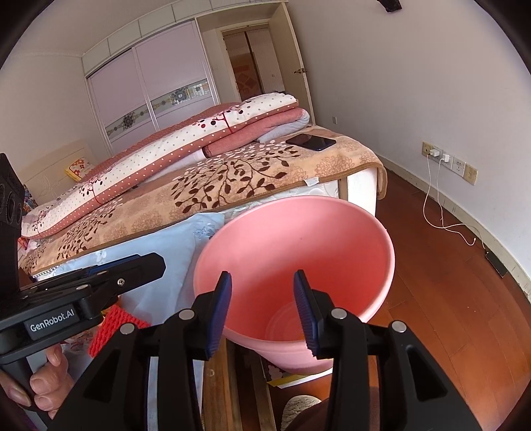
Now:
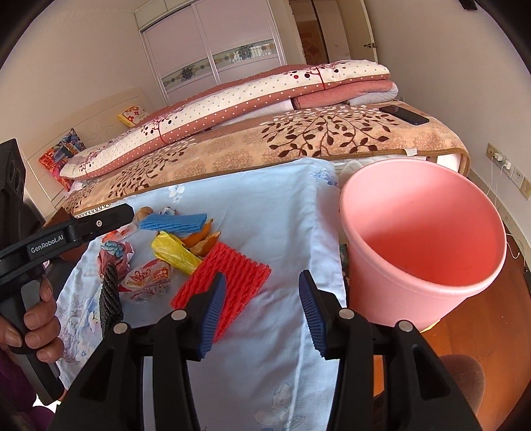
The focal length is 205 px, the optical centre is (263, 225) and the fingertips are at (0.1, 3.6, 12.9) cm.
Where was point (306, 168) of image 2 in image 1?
[192, 226]
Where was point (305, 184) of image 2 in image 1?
[187, 243]
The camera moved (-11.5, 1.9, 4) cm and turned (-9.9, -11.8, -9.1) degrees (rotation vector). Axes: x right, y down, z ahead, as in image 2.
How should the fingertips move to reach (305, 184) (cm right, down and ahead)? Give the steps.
Match in image 1: (187, 243)
Lens distortion: too large to triangulate
Estimated depth ≈ 28.4 cm
Right of the camera ≈ 6.0 cm
Down from the camera ≈ -5.9 cm
From the fingertips = (right, down, depth) - fingertips = (6.0, -5.9, 28.4) - (0.1, 3.6, 12.9) = (5.9, -9.5, 15.5) cm
Between the fingers? no
